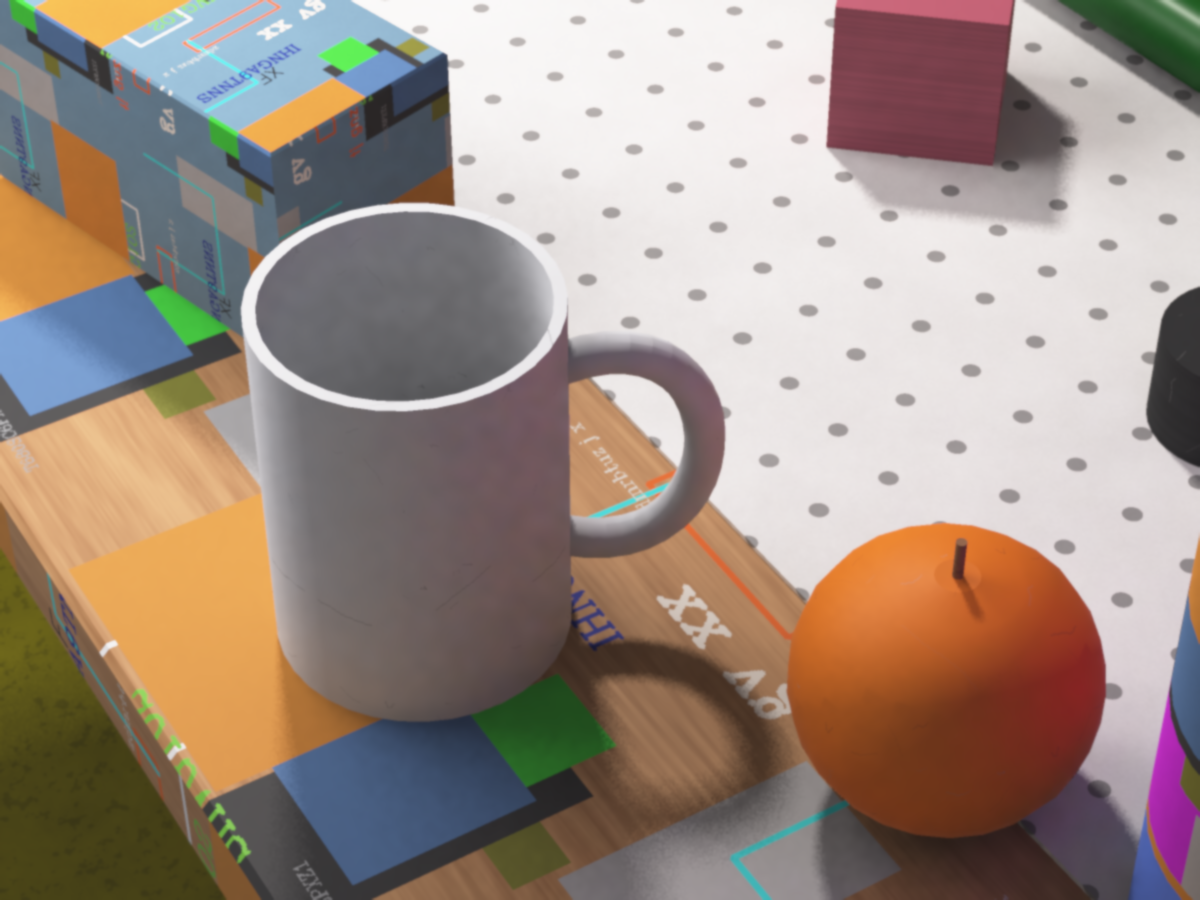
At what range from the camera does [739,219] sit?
2.654ft

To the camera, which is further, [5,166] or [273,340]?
[5,166]

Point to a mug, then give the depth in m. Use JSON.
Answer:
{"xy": [446, 487], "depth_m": 0.619}

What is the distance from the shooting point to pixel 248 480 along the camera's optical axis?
731 mm

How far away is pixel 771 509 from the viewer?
28.35 inches

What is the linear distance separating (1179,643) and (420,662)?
184 mm

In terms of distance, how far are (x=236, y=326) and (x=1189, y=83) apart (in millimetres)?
296

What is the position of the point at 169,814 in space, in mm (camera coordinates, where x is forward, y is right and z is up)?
(1730, -264, -223)

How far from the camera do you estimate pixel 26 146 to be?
0.81 metres

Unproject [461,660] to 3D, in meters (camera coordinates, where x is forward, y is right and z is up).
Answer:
(0.657, -0.032, -0.049)

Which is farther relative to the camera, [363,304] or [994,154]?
[994,154]

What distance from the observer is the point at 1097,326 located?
0.77 metres

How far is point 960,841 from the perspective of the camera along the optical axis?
642 mm

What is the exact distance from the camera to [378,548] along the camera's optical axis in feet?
2.07

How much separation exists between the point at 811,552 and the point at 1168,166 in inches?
7.75

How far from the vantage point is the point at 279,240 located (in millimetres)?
732

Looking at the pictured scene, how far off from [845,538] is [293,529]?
14.9 cm

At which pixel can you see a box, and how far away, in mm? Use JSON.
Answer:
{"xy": [217, 126], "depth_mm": 724}

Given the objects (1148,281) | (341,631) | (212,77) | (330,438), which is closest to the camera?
(330,438)
